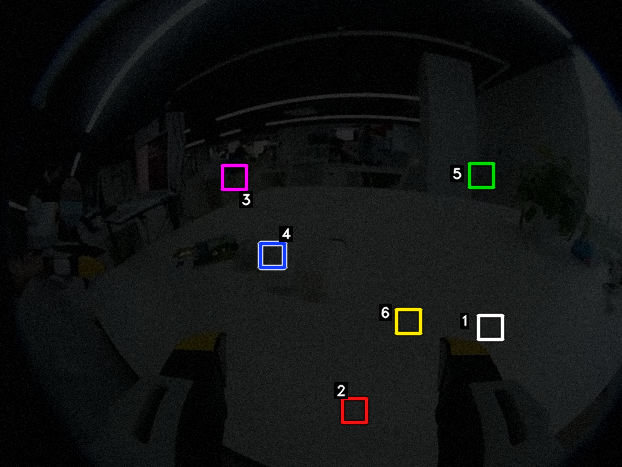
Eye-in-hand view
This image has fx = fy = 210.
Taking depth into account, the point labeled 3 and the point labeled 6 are 308 cm apart.
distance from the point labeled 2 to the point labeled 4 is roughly 34 cm
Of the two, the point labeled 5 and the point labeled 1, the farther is the point labeled 5.
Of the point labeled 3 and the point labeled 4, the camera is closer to the point labeled 4.
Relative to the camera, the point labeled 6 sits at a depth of 24 cm.
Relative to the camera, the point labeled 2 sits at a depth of 14 cm.
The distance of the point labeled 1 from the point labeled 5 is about 379 cm.
